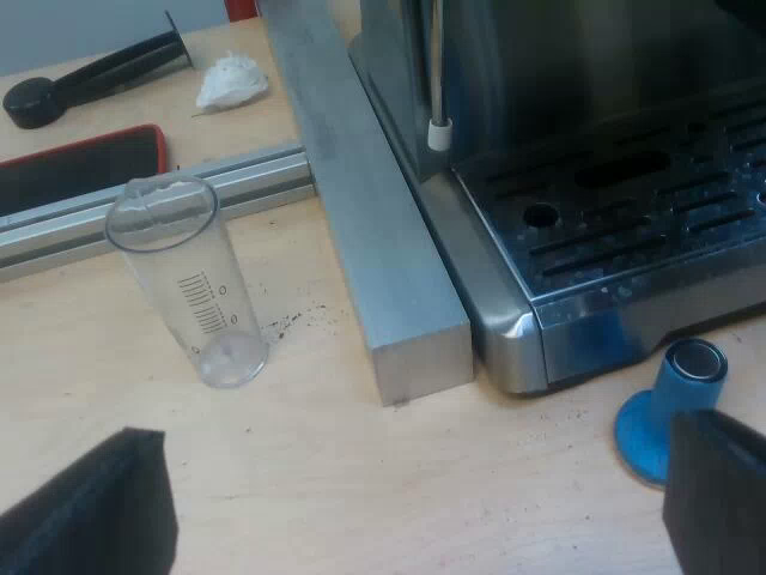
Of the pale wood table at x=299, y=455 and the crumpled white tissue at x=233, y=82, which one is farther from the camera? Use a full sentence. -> Seen from the camera, of the crumpled white tissue at x=233, y=82 and the pale wood table at x=299, y=455 the further one is the crumpled white tissue.
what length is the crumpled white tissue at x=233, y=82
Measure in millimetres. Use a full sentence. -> A ruler laid along the crumpled white tissue at x=233, y=82 would read about 58 mm.
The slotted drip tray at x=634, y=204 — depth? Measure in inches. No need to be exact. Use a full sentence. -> From the lens, the slotted drip tray at x=634, y=204 is about 15 in away.
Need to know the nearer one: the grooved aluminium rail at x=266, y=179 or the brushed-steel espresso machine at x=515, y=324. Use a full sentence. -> In this photo, of the grooved aluminium rail at x=266, y=179 and the brushed-steel espresso machine at x=515, y=324, the one closer to the camera is the brushed-steel espresso machine.
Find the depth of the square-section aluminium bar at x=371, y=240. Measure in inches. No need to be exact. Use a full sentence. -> The range from the camera to the square-section aluminium bar at x=371, y=240 is 16 in.
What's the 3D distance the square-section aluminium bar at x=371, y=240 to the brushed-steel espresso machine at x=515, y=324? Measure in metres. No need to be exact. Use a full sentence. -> The estimated distance from the brushed-steel espresso machine at x=515, y=324 to the square-section aluminium bar at x=371, y=240 is 0.10 m.
